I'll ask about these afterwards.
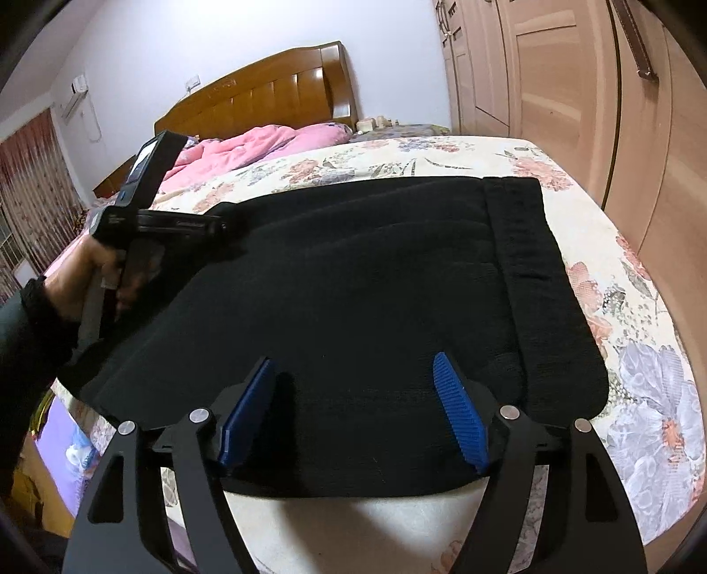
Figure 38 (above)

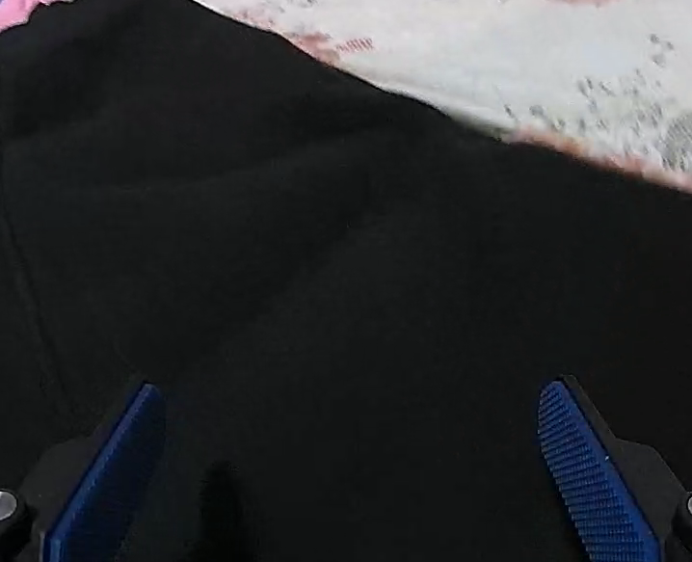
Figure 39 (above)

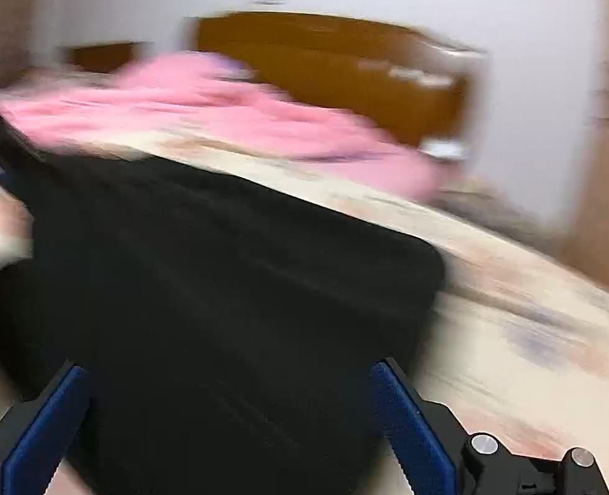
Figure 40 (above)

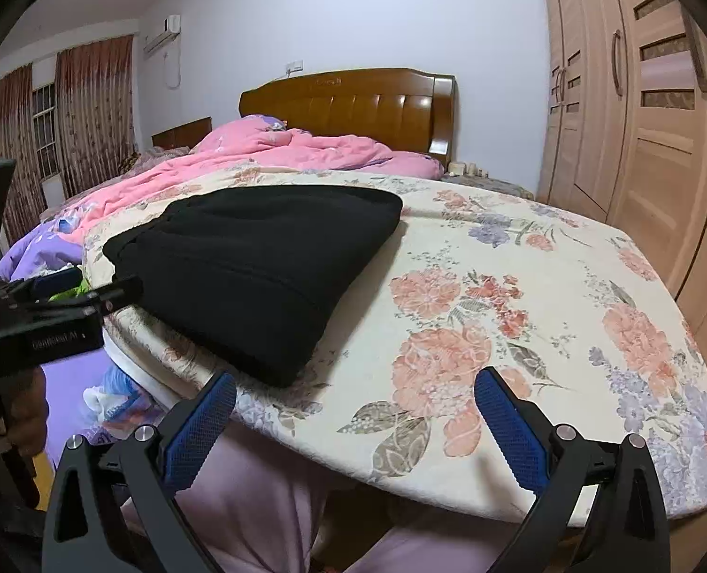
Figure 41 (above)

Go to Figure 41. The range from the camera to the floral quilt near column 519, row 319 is 0.231m.
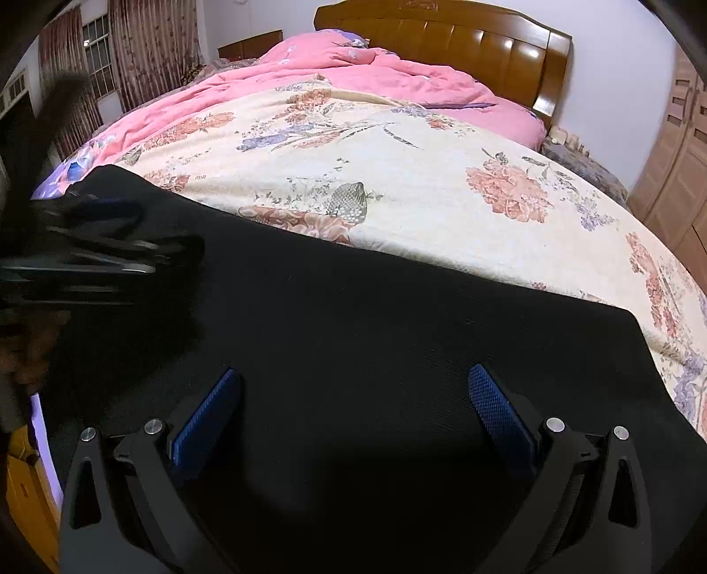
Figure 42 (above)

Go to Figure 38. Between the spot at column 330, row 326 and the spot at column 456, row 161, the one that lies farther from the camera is the spot at column 456, row 161.
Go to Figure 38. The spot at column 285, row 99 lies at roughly 1.351m from the camera.
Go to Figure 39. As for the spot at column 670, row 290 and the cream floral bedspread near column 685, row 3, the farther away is the cream floral bedspread near column 685, row 3.
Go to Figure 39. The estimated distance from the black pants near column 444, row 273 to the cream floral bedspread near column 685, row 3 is 0.219m.
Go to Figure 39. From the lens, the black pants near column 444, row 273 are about 0.173m away.
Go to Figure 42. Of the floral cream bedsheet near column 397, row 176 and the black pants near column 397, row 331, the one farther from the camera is the floral cream bedsheet.
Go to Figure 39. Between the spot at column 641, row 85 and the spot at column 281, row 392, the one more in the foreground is the spot at column 281, row 392.
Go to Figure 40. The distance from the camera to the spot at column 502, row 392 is 0.250m.
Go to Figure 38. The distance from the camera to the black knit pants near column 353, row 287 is 0.164m.
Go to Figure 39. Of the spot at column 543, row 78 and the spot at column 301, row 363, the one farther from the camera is the spot at column 543, row 78.
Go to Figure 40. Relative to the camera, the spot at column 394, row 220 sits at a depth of 0.503m.
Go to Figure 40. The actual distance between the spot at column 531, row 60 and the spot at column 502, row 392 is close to 1.745m.
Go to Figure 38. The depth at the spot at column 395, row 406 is 0.115m.
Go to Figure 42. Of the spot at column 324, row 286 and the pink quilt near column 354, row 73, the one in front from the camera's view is the spot at column 324, row 286.
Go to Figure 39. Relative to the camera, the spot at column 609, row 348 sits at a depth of 0.145m.
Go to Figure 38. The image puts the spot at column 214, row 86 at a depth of 1.368m.
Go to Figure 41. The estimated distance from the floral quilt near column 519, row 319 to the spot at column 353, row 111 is 1.865m.
